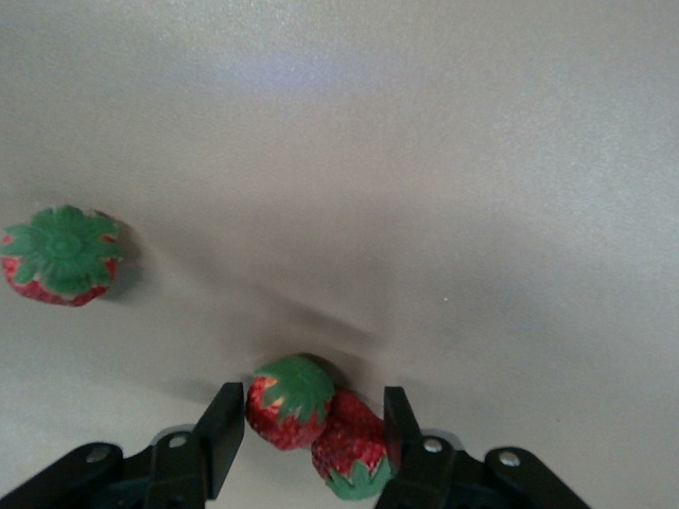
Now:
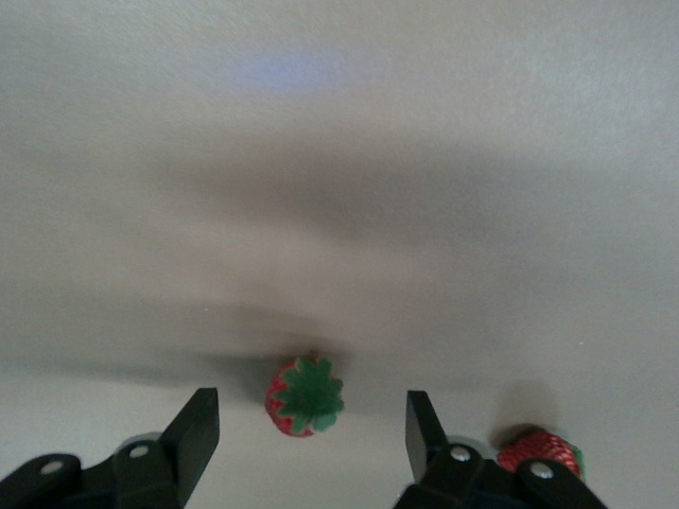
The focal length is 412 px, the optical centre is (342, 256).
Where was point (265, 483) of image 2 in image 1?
[19, 390]
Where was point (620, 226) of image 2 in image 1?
[502, 148]
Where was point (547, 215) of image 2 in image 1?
[412, 107]
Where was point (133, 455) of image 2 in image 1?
on the gripper
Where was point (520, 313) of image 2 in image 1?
[367, 235]
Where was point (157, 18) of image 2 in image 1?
out of view
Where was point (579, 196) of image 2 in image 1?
[454, 92]
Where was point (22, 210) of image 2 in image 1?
out of view
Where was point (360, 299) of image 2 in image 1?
[165, 156]
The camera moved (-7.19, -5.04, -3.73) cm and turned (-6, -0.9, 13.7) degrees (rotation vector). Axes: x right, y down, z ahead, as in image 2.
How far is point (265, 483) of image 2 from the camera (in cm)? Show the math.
Same point in image 1: (19, 390)
Lens distortion: small
Without the rotation = (19, 390) rotated by (6, 0.9, -13.7) degrees = (74, 410)
Parallax in x = 74 − 265 = -191 px
Pixels from centre = 74 − 342 = -268 px
Depth = (focal length × move right − pixels from centre × move ahead) / parallax = (412 × (-7.19) − (-268) × (-3.73)) / (-191) = (-2962.28 − 999.64) / (-191) = -3961.92 / (-191) = 20.7 cm
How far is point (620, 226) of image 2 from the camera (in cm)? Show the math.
Same point in image 1: (502, 148)
Lens distortion: small
Without the rotation = (502, 148) rotated by (6, 0.9, -13.7) degrees = (479, 62)
Parallax in y = 62 − 226 = -164 px
Pixels from centre = 62 − 256 = -194 px
Depth = (focal length × move down − pixels from centre × move ahead) / parallax = (412 × (-5.04) − (-194) × (-3.73)) / (-164) = (-2076.48 − 723.62) / (-164) = -2800.1 / (-164) = 17.1 cm
